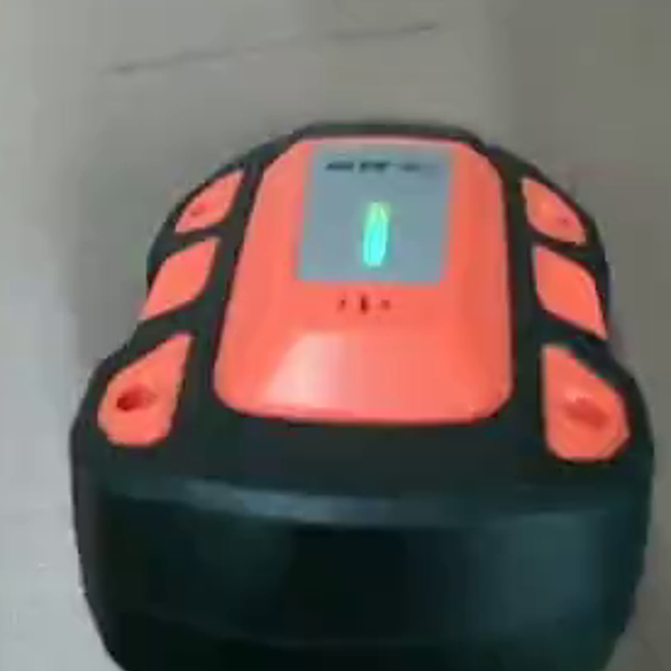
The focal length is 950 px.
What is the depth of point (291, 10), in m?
0.167
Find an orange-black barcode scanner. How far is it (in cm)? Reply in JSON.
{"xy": [364, 450], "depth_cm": 10.0}
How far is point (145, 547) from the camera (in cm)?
9.9
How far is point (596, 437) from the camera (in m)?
0.104
